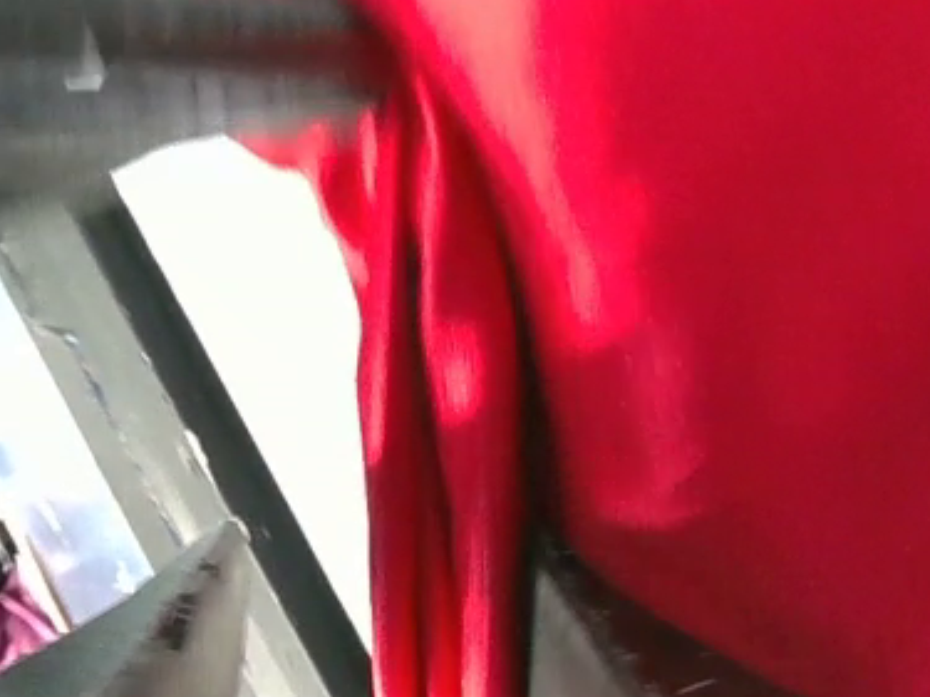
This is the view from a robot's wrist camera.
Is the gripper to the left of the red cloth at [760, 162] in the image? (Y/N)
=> Y.
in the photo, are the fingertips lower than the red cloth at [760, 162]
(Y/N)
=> Y.
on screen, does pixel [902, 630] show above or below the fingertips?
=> Below.
